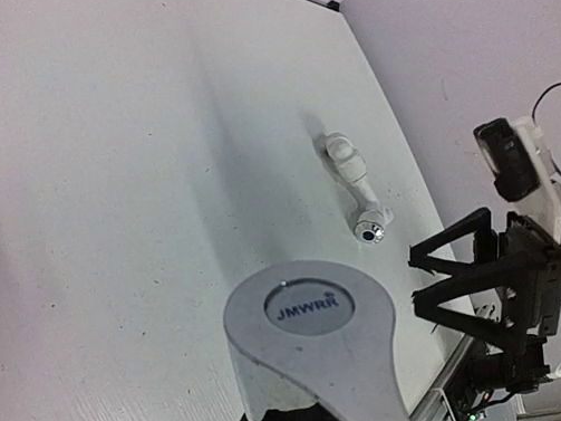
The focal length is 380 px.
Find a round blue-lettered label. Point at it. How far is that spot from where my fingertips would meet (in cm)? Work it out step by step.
Where the fingertips would meet: pixel (313, 420), depth ≈ 9.4 cm
Round blue-lettered label: pixel (302, 306), depth ≈ 7.2 cm
Forward = object depth - fingertip depth = 7.2 - 9.4 = -2.2 cm
Right of the fingertips ≈ -0.2 cm
Down from the fingertips ≈ -3.7 cm
Straight-line distance = √(forward² + right² + down²) = √((-2.2)² + (-0.2)² + (-3.7)²) = 4.3 cm
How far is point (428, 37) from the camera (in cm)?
67.8
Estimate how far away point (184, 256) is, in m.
0.313
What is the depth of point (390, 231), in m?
0.566
